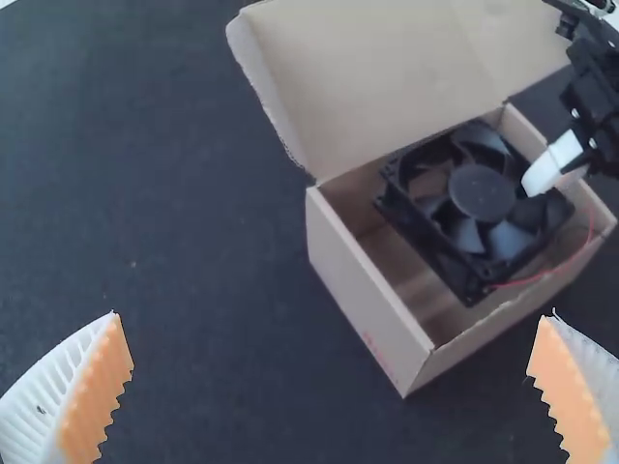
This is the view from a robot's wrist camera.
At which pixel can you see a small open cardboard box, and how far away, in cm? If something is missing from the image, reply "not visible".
(368,290), 30.9 cm
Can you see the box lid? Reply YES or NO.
YES
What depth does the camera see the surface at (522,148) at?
About 37.9 cm
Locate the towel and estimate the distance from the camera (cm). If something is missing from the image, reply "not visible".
not visible
